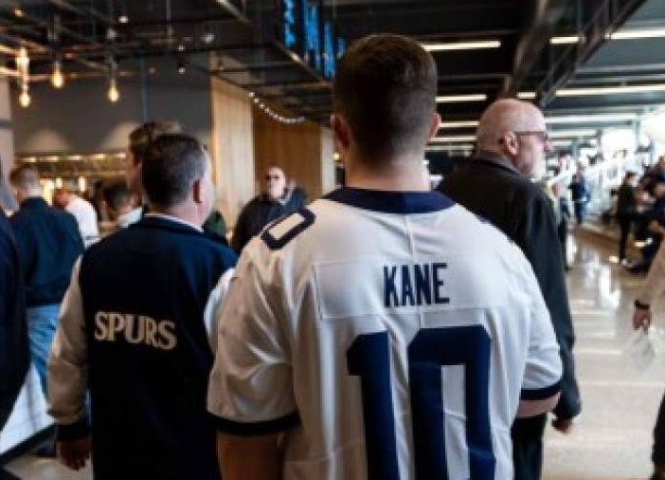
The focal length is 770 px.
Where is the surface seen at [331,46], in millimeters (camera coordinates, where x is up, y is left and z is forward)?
(2480, 32, 10187)

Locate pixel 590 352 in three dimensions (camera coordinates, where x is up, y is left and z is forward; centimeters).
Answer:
(-93, -212, 655)

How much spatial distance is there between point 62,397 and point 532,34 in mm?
10781

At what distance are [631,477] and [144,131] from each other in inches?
111

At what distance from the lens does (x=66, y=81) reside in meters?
13.2

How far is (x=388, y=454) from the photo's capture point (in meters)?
1.11

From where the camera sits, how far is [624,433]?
444cm

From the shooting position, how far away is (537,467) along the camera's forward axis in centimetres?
222

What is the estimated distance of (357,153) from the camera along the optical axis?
116 cm

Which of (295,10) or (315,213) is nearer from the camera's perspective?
(315,213)

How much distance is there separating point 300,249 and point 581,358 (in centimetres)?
568

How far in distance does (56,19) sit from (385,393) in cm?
736

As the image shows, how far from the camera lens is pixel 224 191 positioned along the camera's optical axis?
44.2 feet

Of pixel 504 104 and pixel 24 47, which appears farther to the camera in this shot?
pixel 24 47

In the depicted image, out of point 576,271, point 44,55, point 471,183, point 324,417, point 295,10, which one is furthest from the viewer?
point 576,271

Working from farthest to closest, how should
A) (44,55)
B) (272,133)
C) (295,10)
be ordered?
1. (272,133)
2. (44,55)
3. (295,10)

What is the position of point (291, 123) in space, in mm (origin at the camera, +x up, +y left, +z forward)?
(2899, 1051, 19595)

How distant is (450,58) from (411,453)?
51.2ft

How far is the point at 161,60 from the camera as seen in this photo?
43.7 ft

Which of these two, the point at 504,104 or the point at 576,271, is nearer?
the point at 504,104

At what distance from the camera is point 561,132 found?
111 feet

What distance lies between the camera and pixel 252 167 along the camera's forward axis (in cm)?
1602

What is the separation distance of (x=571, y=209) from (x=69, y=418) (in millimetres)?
20198
